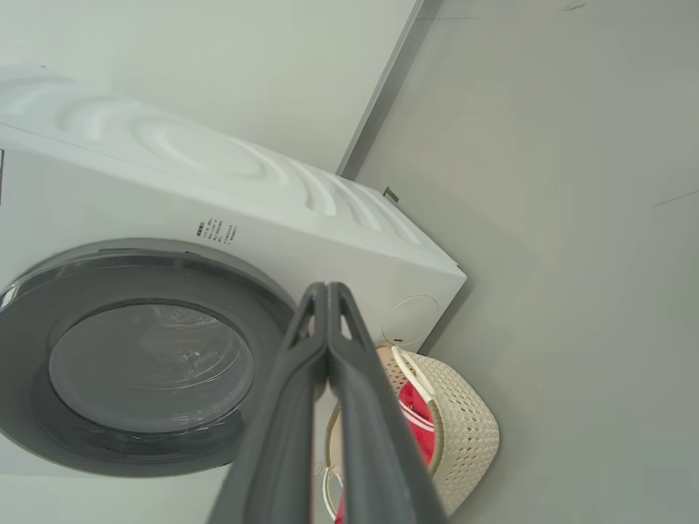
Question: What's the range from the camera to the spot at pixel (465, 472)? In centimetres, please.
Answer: Depth: 42.5 centimetres.

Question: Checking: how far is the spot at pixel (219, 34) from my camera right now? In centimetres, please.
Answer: About 74.9 centimetres.

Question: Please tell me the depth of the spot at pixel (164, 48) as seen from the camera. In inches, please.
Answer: 28.4 inches, roughly.

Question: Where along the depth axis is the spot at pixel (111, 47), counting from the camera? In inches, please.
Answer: The camera is 26.9 inches from the spot at pixel (111, 47).

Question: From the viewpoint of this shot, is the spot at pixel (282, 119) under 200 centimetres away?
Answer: yes

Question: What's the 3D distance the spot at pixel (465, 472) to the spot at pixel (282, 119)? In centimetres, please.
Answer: Straight line: 79.4 centimetres.

